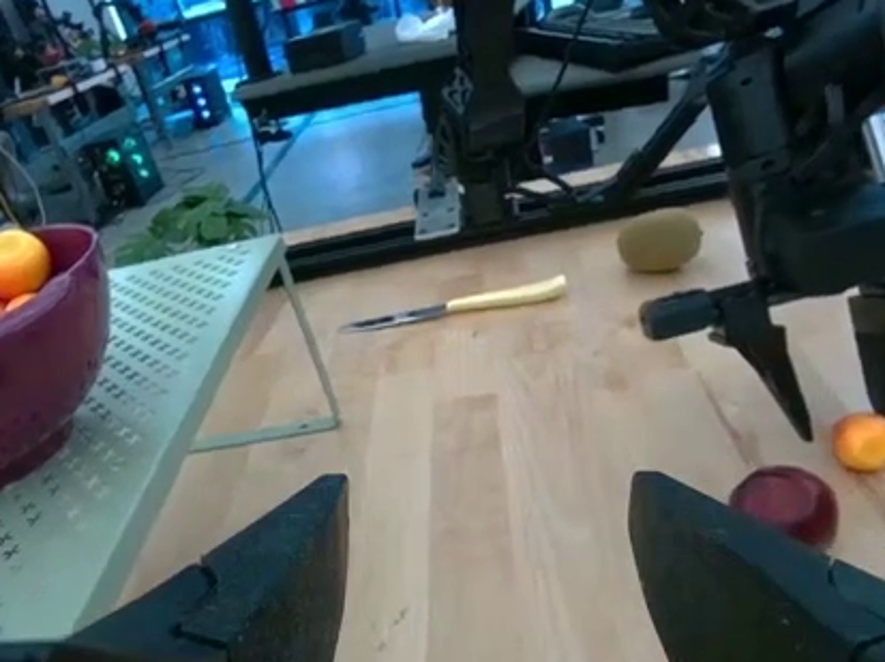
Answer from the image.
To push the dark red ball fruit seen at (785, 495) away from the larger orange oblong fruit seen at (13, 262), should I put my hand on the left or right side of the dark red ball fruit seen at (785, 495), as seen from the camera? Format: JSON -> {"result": "left"}
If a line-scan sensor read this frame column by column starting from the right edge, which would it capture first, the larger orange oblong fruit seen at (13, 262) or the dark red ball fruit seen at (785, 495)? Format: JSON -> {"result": "the dark red ball fruit"}
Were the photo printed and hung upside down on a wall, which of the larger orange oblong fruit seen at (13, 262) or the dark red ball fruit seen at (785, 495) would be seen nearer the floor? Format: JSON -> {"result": "the larger orange oblong fruit"}
